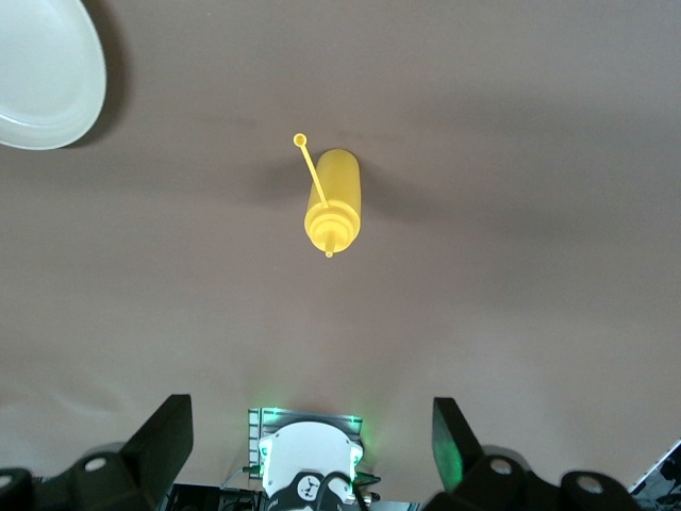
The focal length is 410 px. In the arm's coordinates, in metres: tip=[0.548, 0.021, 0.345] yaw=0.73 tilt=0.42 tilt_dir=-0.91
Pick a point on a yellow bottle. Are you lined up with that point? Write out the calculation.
Yellow bottle: at (334, 207)
Spot straight below the gripper: (334, 198)
Error right in the image ≈ 0.000 m
Error up in the image ≈ -0.004 m
Image right, in the arm's axes = (cos(yaw), sin(yaw)) = (cos(0.73), sin(0.73)) = (0.745, 0.667)
Image up, in the arm's axes = (-sin(yaw), cos(yaw)) = (-0.667, 0.745)
Move = error right × image right + error up × image up = 0.000 × (0.745, 0.667) + (-0.004) × (-0.667, 0.745) = (0.003, -0.003) m
Target = tip + move = (0.548, 0.021) + (0.003, -0.003) = (0.551, 0.018) m
Length of the move = √(0.003² + (-0.003)²) = 0.004 m
Lined up (within 0.02 m)? 0.004 < 0.02, so yes
